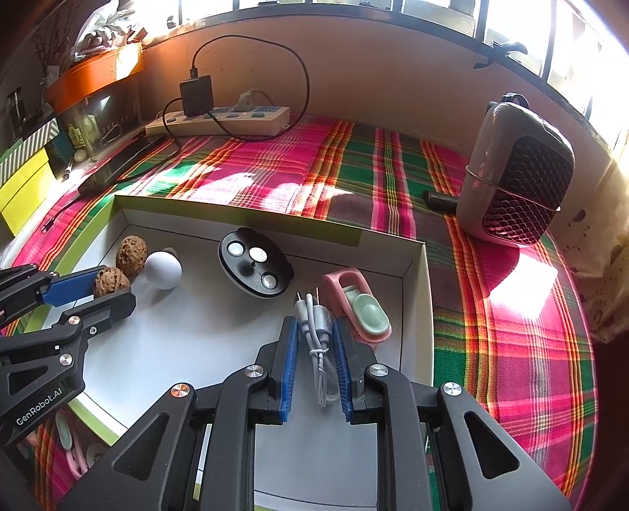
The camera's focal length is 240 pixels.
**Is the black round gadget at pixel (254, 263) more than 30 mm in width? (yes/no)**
Yes

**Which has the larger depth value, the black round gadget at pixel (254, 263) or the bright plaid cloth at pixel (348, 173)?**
The bright plaid cloth

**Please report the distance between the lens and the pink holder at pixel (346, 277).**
13.0 cm

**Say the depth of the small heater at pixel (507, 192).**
13.9 cm

